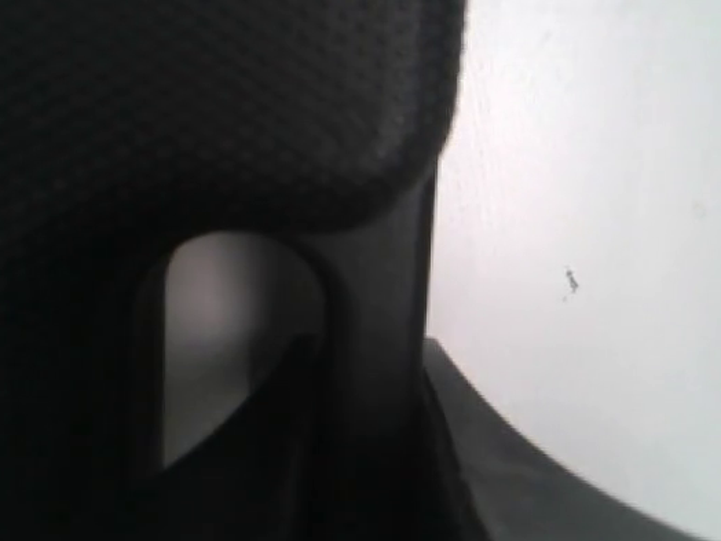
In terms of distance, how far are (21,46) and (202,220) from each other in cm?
2.4

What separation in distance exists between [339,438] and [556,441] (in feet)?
0.249

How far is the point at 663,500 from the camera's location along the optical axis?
0.150m

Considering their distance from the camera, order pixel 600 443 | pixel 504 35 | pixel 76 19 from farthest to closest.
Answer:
pixel 600 443, pixel 504 35, pixel 76 19

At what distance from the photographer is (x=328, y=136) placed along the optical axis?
6.9 centimetres

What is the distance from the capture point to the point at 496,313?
13.5 cm

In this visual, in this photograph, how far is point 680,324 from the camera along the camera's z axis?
14.1cm

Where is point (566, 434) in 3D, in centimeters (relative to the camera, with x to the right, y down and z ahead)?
(4.2, 3.4, 14.3)

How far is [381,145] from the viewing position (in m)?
0.070

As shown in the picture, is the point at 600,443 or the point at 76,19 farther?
the point at 600,443

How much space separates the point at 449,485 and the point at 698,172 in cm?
9.5

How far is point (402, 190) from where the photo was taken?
0.075 meters

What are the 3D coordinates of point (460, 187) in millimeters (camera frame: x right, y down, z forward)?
(19, -16, 128)

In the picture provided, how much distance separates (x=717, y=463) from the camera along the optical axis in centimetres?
15.0

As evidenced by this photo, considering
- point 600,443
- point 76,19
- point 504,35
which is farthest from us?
point 600,443

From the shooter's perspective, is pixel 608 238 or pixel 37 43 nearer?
pixel 37 43

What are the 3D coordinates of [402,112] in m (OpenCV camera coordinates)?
(0.004, -0.016, 0.070)

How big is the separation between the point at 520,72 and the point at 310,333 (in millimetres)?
63

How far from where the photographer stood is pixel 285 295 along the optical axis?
0.126 m

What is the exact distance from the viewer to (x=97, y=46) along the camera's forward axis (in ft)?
0.211

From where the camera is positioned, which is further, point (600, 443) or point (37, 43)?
point (600, 443)

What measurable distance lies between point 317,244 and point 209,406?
58mm
